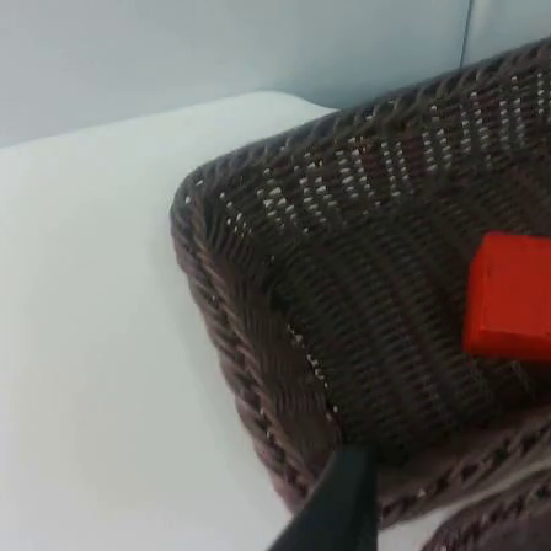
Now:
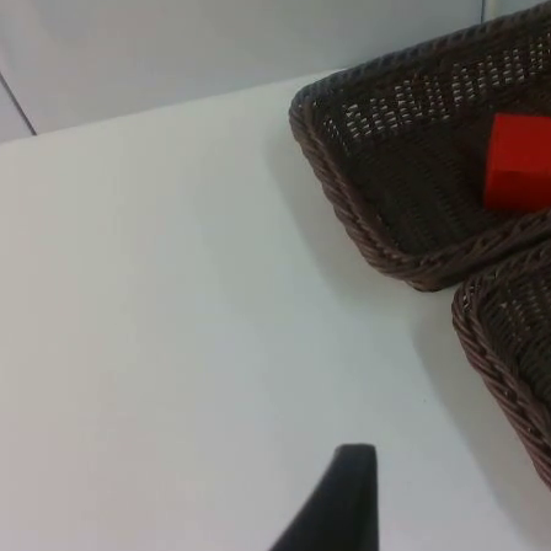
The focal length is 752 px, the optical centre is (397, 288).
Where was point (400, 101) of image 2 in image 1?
[346, 178]
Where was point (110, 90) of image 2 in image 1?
out of view
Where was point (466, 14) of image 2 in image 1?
[446, 22]
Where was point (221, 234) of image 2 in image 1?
[80, 373]
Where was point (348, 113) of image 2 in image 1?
[267, 201]
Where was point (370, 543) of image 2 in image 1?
on the gripper
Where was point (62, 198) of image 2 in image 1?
out of view
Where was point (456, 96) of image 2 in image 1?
[429, 166]
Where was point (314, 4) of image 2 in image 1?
[220, 14]
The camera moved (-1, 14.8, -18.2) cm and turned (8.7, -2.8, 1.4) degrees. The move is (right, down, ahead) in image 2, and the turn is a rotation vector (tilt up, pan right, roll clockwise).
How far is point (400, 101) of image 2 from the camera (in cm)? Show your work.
In image 1: (346, 178)
Lens distortion: small
Corrected for the turn = (346, 178) rotated by (-8.7, 2.8, -1.4) degrees = (382, 294)
Disparity in y = 294 - 101 = 193 px
Pixels from centre = 294 - 288 = 6 px
Depth = (focal length * move down - pixels from centre * move ahead) / disparity = (752 * 14.8 - 6 * (-18.2)) / 193 = (11129.6 - (-109.2)) / 193 = 11238.8 / 193 = 58.2 cm
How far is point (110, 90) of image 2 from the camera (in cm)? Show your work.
In image 1: out of view, so can't triangulate
Estimated depth ≈ 61.9 cm
